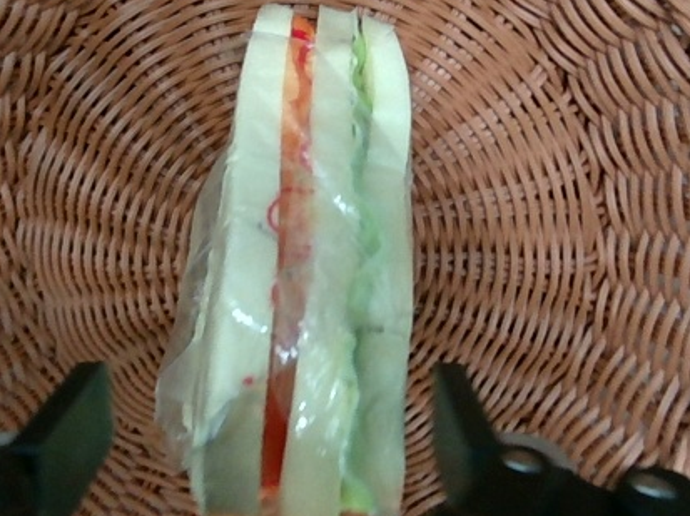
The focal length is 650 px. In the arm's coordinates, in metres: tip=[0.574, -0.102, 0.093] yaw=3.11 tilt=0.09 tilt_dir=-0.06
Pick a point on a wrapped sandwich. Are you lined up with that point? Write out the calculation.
Wrapped sandwich: pixel (304, 281)
Going straight down, the gripper lands at: (275, 381)
Gap right in the image: about 0.009 m
Gap up in the image: about 0.031 m
Image right, in the arm's axes = (cos(yaw), sin(yaw)) = (cos(3.11), sin(3.11)) = (-1.000, 0.032)
Image up, in the arm's axes = (-sin(yaw), cos(yaw)) = (-0.032, -1.000)
Move = gap right * image right + gap up * image up = 0.009 * (-1.000, 0.032) + 0.031 * (-0.032, -1.000) = (-0.010, -0.031) m
New position = tip + move = (0.574, -0.102) + (-0.010, -0.031) = (0.564, -0.133) m
Length of the move = sqrt((-0.010)^2 + (-0.031)^2) = 0.033 m
Lined up (within 0.02 m)? 0.033 >= 0.02, so no
